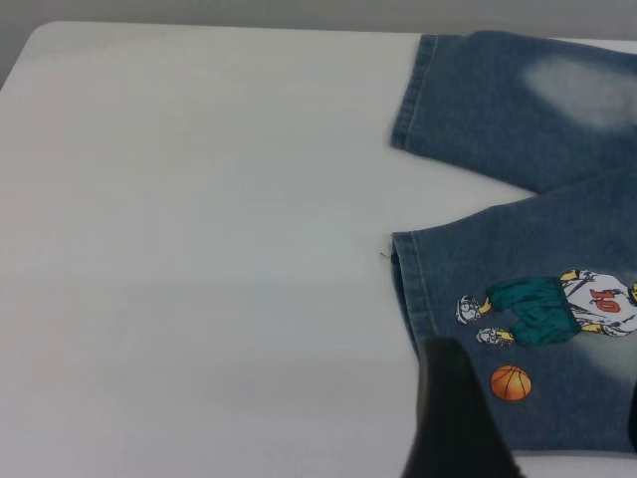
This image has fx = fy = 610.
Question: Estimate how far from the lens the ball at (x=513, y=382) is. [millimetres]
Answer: 443 mm

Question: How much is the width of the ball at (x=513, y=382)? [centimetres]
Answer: 2.8 cm

